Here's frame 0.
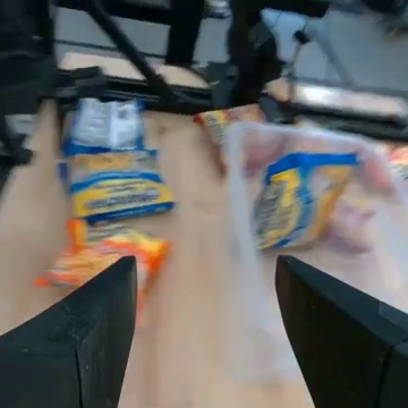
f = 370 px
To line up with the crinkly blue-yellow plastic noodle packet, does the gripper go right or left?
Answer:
Right.
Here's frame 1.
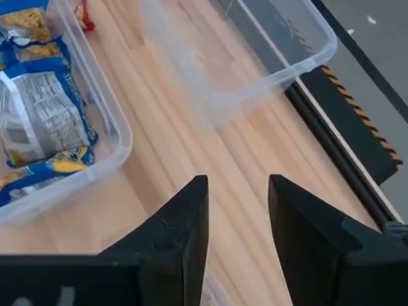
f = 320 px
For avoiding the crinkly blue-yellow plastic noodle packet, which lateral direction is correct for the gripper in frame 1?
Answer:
Right.
